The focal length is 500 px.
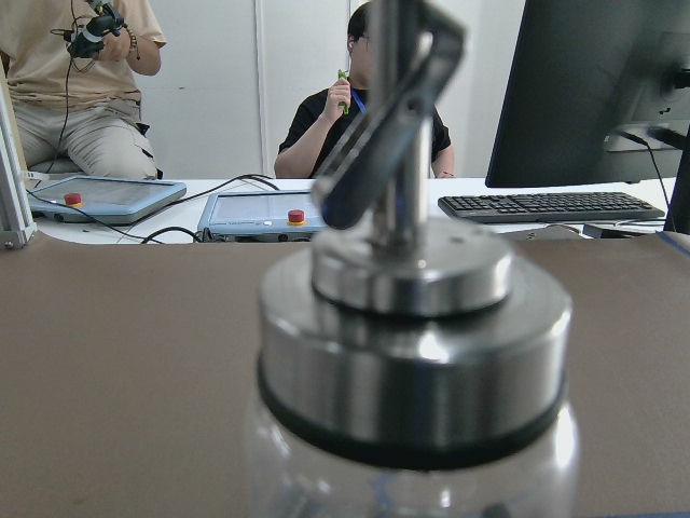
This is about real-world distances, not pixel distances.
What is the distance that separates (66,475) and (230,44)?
2288mm

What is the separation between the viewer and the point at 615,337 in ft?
1.406

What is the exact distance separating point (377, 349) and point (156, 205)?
0.940 meters

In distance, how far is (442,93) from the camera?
0.166 meters

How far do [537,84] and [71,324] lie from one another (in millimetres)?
612

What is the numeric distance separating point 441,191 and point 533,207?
24.0 cm

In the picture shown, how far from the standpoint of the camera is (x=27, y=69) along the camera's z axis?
1.481 meters

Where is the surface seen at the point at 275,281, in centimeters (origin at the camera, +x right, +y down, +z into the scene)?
(-2.9, 1.0, 20.7)

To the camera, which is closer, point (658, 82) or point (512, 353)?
point (512, 353)

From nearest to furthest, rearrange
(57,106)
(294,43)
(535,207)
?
(535,207)
(57,106)
(294,43)

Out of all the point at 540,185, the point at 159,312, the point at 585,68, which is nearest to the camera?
the point at 159,312

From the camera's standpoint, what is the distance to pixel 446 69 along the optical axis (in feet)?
0.534

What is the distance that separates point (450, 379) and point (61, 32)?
1728 millimetres

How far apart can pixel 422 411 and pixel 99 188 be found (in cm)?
107.5

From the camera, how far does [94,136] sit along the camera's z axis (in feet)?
4.700

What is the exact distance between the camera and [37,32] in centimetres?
147.7

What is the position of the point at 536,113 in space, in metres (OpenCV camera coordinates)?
(0.259, -0.196, 0.680)

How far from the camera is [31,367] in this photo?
1.231 ft

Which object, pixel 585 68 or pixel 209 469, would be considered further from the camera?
pixel 585 68

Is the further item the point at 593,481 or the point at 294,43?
the point at 294,43

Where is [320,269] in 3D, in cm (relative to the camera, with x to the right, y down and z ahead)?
(-0.9, 0.4, 18.5)

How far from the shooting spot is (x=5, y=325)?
42.8 centimetres

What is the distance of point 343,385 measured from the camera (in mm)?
168
